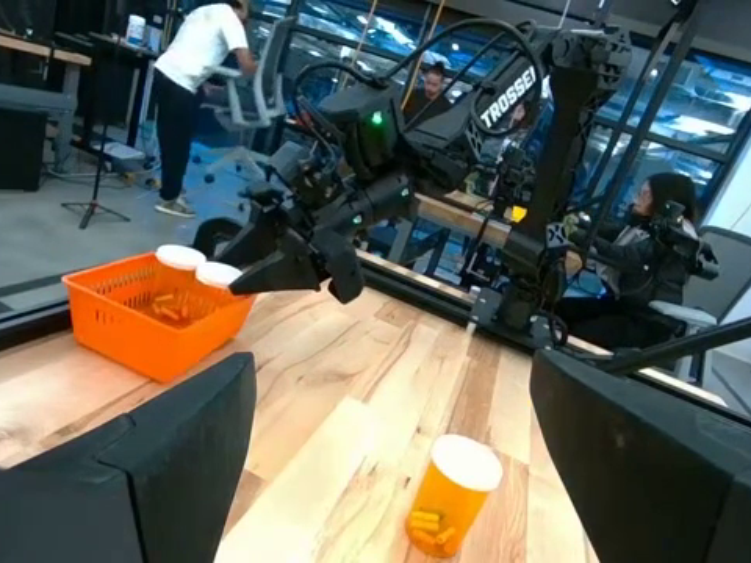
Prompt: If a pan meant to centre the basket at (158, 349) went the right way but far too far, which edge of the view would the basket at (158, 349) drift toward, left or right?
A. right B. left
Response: A. right

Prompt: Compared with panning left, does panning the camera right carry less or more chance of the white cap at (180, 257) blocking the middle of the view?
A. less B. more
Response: A. less

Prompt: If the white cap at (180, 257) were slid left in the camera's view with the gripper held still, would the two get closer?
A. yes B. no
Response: B. no

